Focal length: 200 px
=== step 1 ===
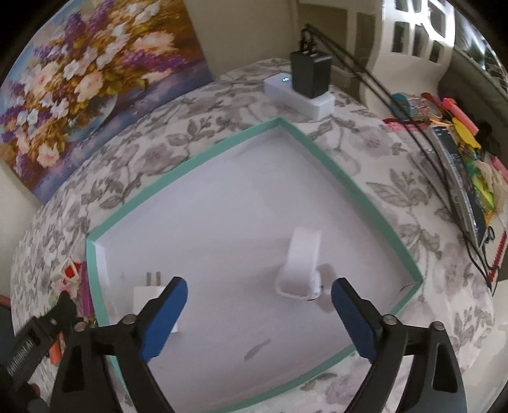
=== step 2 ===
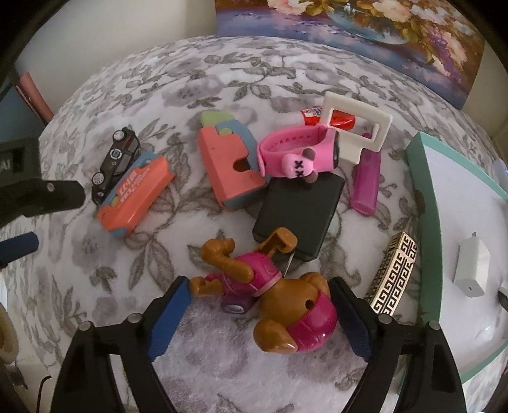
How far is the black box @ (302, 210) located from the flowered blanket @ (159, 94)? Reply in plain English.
They're about 24.1 centimetres apart.

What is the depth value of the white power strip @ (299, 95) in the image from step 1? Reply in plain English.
Its depth is about 23.0 centimetres.

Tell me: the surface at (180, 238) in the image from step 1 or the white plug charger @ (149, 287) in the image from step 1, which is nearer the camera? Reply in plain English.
The nearer one is the white plug charger @ (149, 287) in the image from step 1.

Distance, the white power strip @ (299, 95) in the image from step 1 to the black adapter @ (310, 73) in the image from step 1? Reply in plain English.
roughly 4.7 centimetres

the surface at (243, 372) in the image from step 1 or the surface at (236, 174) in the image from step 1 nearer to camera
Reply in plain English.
The surface at (243, 372) in the image from step 1 is the nearer one.

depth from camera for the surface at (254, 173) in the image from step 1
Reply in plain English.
21.0 centimetres.

